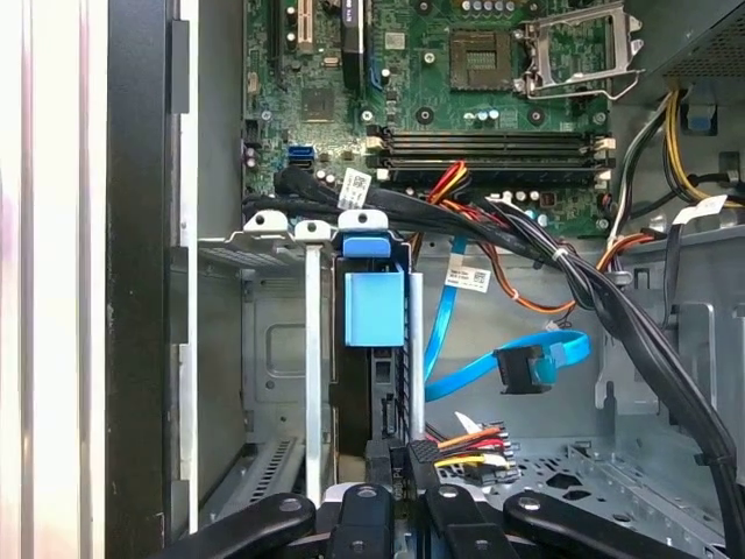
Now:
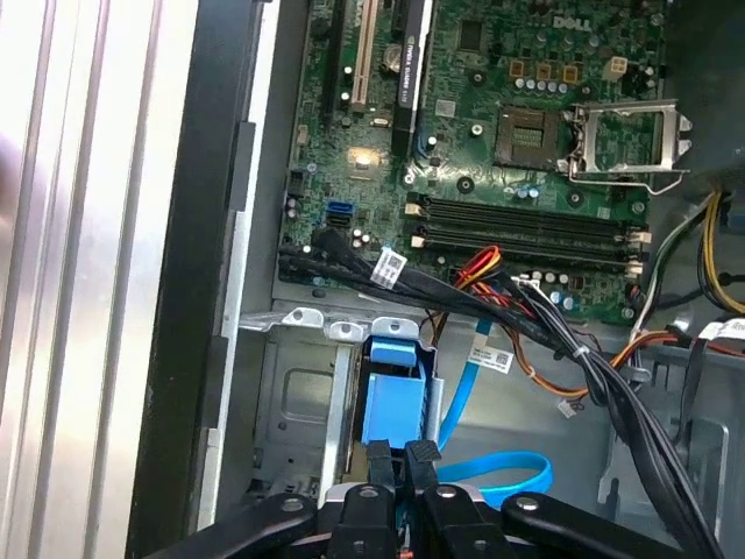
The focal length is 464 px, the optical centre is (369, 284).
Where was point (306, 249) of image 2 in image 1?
[271, 196]
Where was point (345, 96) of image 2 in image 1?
[290, 36]
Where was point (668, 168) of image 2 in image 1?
[623, 70]
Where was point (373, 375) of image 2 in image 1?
[348, 275]
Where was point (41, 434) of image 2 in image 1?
[18, 430]
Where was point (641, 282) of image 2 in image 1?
[612, 190]
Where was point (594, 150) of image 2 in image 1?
[548, 65]
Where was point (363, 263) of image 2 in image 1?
[328, 190]
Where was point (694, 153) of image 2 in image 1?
[647, 51]
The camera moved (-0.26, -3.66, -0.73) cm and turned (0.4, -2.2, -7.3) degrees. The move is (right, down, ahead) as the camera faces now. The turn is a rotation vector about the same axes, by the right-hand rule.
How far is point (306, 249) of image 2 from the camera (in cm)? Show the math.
In image 1: (271, 196)
Lens distortion: small
Without the rotation = (271, 196) rotated by (-0.4, 2.2, 7.3) degrees = (301, 189)
Shift in y = 189 - 249 = -60 px
Pixels from centre = 189 - 284 = -95 px
Depth = (focal length * move down - pixels from centre * move ahead) / shift = (464 * (-3.66) - (-95) * (-0.73)) / (-60) = (-1698.24 - 69.35) / (-60) = -1767.59 / (-60) = 29.5 cm
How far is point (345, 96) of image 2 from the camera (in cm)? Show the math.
In image 1: (290, 36)
Lens distortion: small
Without the rotation = (290, 36) rotated by (-0.4, 2.2, 7.3) degrees = (340, 34)
Shift in y = 34 - 96 = -62 px
Pixels from centre = 34 - 284 = -250 px
Depth = (focal length * move down - pixels from centre * move ahead) / shift = (464 * (-3.66) - (-250) * (-0.73)) / (-62) = (-1698.24 - 182.5) / (-62) = -1880.74 / (-62) = 30.3 cm
